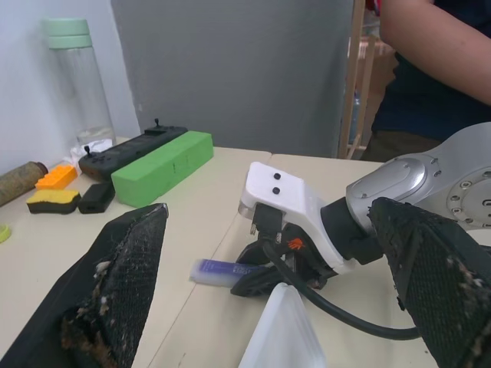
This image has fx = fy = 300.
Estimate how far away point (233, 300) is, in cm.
28.9
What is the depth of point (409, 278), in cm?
8.0
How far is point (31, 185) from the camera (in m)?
0.505
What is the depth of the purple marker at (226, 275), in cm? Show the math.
True size: about 2.7 cm
Opposite edges: (225, 287), (228, 262)
Size in pixels = sqrt((228 - 225)^2 + (287 - 262)^2) = 25 px
Depth = focal length * true size / size in pixels = 300 * 2.7 / 25 = 32.4 cm
